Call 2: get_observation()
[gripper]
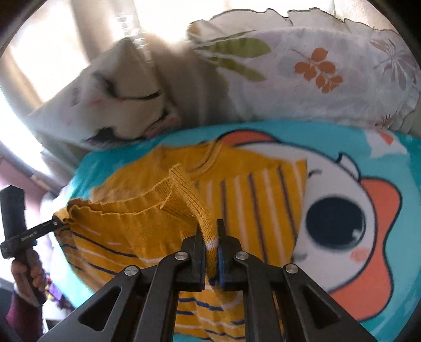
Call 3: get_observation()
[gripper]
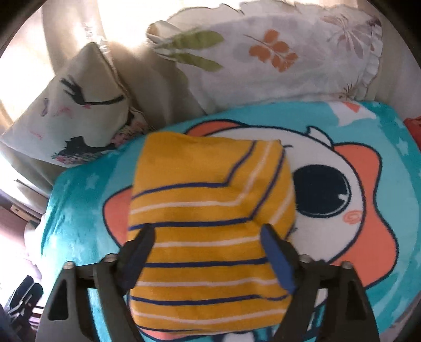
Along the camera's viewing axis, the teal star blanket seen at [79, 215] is 28.9 centimetres out.
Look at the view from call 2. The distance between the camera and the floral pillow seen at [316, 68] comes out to 15.5 centimetres.
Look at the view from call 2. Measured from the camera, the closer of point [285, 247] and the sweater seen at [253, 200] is point [285, 247].
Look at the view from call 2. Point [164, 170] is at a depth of 30.5 centimetres.
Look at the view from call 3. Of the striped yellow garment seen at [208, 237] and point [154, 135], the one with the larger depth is point [154, 135].
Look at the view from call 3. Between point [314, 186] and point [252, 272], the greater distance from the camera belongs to point [314, 186].
